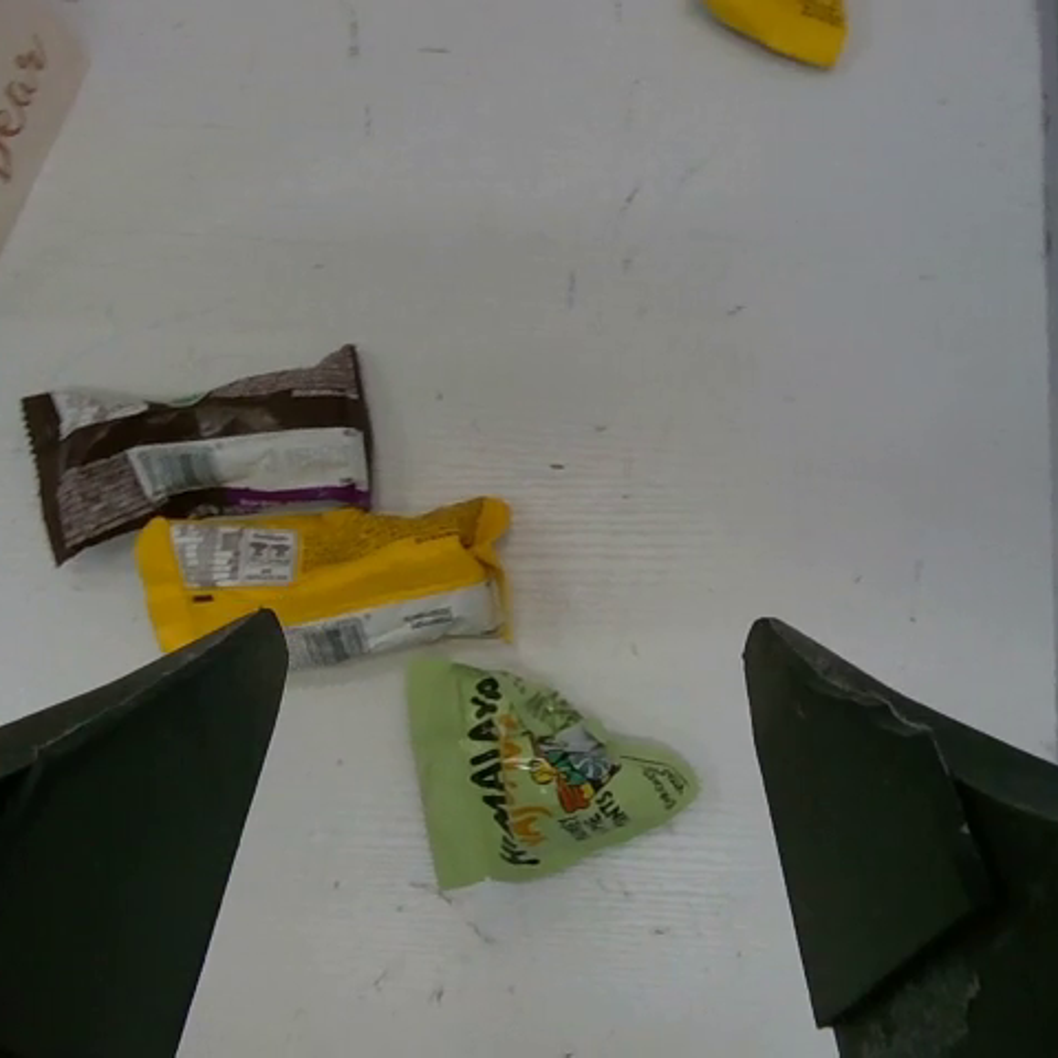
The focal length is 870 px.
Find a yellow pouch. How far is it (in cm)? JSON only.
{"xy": [355, 583], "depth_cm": 28.6}
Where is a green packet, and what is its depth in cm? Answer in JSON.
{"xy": [532, 787], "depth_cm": 27.8}
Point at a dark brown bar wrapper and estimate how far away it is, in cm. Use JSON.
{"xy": [267, 441], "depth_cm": 29.6}
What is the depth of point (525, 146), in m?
0.332
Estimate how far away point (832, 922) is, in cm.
10.7
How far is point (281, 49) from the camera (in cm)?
33.3
